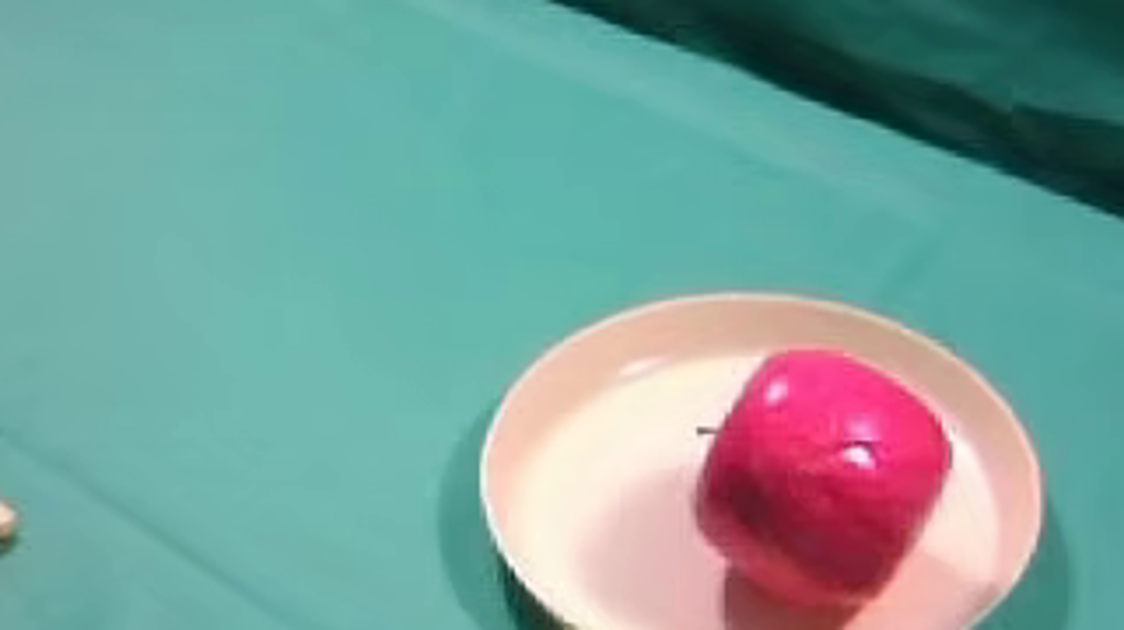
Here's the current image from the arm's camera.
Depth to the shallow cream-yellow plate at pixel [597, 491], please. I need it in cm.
59.4 centimeters
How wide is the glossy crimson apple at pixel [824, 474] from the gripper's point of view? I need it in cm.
6.7 centimeters
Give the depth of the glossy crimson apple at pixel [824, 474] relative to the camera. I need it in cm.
50.2 centimeters
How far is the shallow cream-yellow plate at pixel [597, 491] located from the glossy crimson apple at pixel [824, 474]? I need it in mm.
110 millimeters
